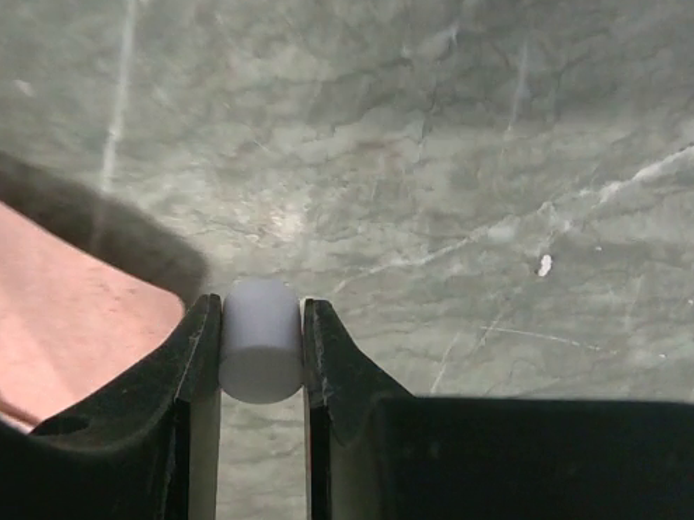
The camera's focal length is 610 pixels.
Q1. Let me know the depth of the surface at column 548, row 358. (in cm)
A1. 23.3 centimetres

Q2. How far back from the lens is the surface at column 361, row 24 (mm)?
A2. 181 millimetres

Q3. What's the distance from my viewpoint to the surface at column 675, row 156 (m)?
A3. 0.194 metres

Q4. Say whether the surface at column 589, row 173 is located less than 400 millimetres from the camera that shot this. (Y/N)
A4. Y

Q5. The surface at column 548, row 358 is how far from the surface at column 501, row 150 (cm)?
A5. 8.3 centimetres

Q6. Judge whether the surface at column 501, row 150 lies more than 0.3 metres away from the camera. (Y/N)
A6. N

